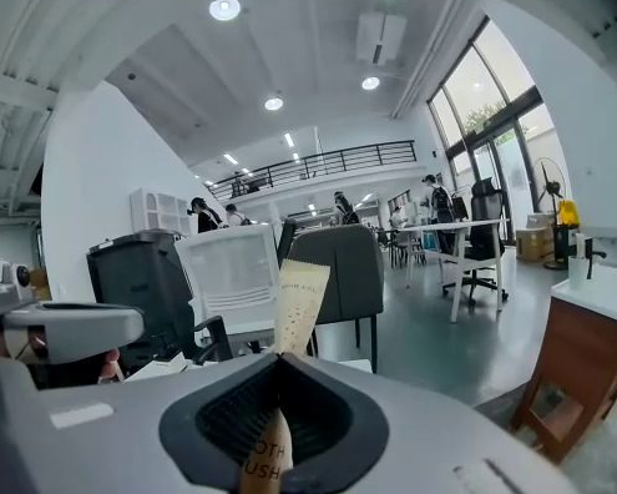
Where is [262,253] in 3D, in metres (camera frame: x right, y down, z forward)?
(-0.199, 0.029, 0.790)

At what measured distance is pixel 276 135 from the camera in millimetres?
5485

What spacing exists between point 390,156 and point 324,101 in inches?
101.59

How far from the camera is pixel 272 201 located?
6058 mm

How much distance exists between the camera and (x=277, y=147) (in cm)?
590.4

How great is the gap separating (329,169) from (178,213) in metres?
4.642

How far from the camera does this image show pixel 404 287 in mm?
2289

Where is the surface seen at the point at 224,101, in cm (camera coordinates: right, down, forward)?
(-222.4, -421.4, 429.7)

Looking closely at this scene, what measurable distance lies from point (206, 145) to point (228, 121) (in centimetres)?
109.9

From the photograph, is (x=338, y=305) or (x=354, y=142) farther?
(x=354, y=142)

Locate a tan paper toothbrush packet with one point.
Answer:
(297,300)

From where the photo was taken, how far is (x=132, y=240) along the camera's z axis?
78.9 cm

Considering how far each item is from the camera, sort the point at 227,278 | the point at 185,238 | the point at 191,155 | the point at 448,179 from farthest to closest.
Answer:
1. the point at 191,155
2. the point at 448,179
3. the point at 227,278
4. the point at 185,238

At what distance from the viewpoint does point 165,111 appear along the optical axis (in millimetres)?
3745

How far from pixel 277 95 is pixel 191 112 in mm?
2552

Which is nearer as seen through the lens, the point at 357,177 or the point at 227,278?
the point at 227,278

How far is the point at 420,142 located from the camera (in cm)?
480.3

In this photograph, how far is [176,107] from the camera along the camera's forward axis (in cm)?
381.0
